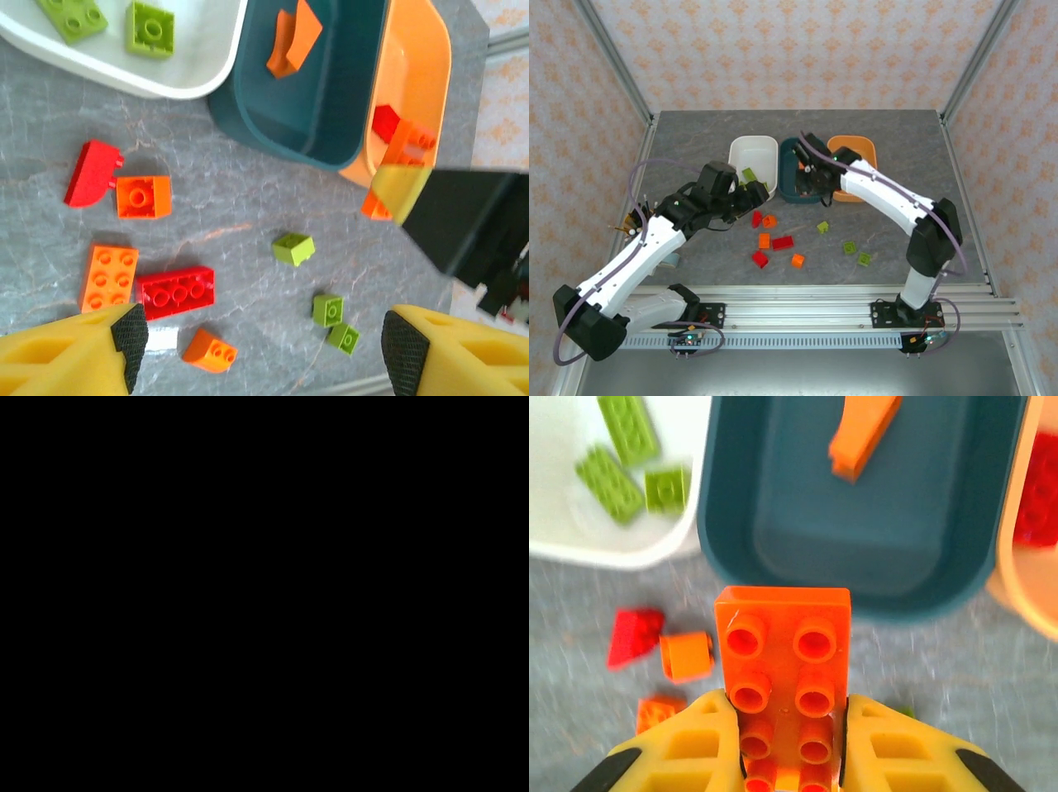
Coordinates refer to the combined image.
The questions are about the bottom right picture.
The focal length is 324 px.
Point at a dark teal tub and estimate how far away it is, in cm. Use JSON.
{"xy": [860, 536], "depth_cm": 23.3}
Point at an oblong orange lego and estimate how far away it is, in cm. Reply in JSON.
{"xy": [783, 643], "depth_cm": 7.5}
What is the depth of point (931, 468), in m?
0.221
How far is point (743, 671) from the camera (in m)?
0.078
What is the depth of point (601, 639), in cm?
28.1
